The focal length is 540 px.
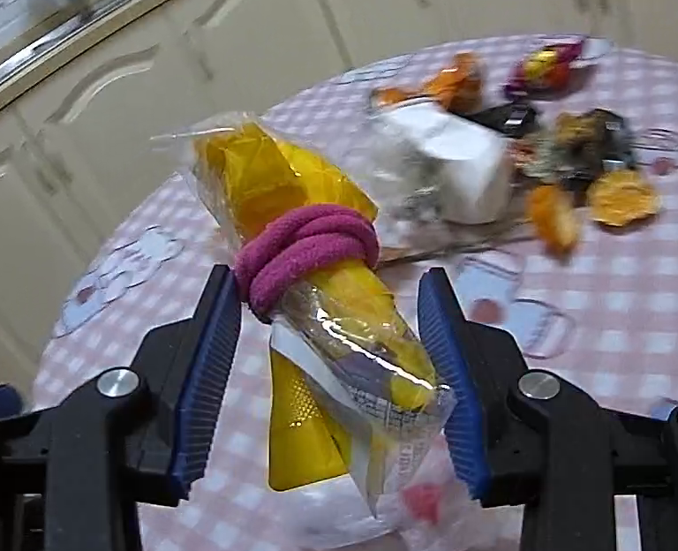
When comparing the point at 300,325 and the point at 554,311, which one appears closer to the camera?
the point at 300,325

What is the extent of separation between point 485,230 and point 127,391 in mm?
275

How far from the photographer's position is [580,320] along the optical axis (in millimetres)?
256

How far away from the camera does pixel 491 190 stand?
0.297 meters

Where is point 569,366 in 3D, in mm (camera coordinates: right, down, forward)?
(108, 48, 242)

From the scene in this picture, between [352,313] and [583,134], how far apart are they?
27.2 centimetres

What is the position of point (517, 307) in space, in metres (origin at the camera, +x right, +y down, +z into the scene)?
(0.093, 0.020, 0.278)

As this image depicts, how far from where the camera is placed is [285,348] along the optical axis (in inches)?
4.71

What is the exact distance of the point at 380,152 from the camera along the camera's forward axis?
1.112 feet

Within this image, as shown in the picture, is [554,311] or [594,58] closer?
[554,311]

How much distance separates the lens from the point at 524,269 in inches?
11.51

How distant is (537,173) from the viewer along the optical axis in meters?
0.317

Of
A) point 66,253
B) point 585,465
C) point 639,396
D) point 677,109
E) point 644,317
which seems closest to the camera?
point 585,465

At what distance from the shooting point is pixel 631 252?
0.267m

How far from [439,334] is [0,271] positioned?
1285 mm

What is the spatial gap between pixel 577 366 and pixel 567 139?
157 mm

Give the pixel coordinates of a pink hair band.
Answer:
[307,252]

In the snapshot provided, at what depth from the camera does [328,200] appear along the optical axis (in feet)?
0.429
